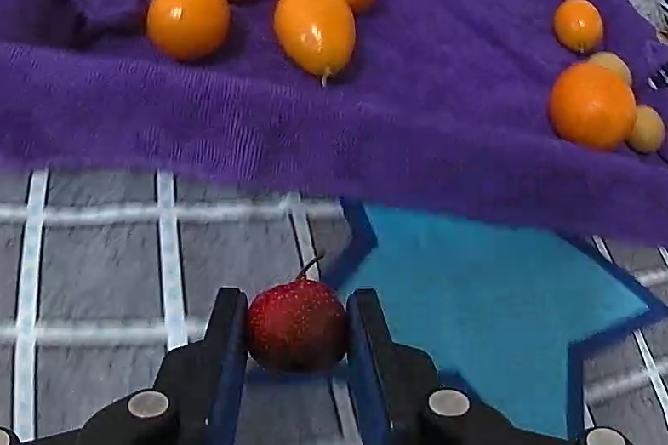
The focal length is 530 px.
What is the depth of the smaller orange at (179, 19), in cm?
19.3
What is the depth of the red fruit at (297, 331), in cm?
11.7
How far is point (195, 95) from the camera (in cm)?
14.6
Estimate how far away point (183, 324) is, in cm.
13.7
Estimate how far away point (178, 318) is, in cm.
13.8
